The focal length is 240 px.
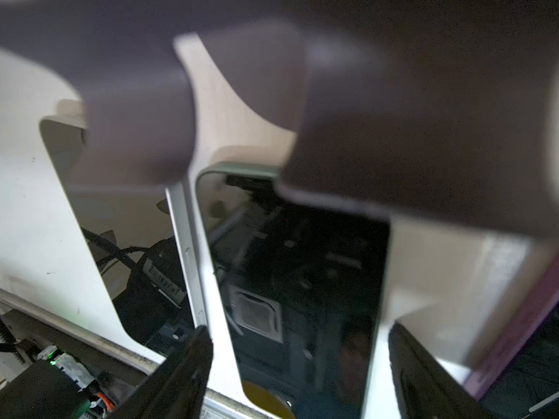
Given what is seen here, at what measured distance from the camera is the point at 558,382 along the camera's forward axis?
64mm

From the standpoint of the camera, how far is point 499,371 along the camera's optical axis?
0.071 metres

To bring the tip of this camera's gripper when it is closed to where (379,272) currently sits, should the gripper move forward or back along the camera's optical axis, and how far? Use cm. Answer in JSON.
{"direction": "back", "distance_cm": 2.1}

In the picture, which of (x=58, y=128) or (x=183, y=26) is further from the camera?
(x=58, y=128)

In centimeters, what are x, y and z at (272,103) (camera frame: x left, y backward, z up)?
(0.2, -7.3, 3.1)

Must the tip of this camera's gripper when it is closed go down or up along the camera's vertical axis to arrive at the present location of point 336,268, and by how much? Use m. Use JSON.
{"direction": "up", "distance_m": 0.029}

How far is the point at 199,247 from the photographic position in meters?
0.120

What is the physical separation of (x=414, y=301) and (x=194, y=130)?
10.1 centimetres

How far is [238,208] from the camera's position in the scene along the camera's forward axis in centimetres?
8.7

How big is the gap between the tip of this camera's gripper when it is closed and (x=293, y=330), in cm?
0.8

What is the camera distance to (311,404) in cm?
12.5

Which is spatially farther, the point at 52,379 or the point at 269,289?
the point at 52,379

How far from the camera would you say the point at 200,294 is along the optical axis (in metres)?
0.136

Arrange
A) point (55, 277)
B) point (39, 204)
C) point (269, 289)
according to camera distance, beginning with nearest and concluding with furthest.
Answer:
point (269, 289) < point (39, 204) < point (55, 277)

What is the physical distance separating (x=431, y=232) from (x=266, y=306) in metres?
0.070

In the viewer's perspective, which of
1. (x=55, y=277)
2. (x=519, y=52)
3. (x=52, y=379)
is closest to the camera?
(x=519, y=52)

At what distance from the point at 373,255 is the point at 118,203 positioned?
0.114m

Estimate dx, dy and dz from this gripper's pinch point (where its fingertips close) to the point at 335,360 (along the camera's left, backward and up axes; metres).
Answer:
(-0.017, -0.006, -0.013)

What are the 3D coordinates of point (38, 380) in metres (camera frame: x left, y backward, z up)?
(0.206, -0.228, -0.137)

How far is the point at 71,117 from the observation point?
11.2 cm

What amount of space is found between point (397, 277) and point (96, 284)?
7.99 inches

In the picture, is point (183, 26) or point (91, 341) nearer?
point (183, 26)

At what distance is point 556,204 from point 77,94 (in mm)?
171

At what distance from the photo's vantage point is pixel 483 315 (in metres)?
0.074

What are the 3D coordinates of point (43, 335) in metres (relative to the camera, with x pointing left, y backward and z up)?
(0.224, -0.251, -0.112)

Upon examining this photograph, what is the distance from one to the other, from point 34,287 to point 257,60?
29.3cm

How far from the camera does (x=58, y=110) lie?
118mm
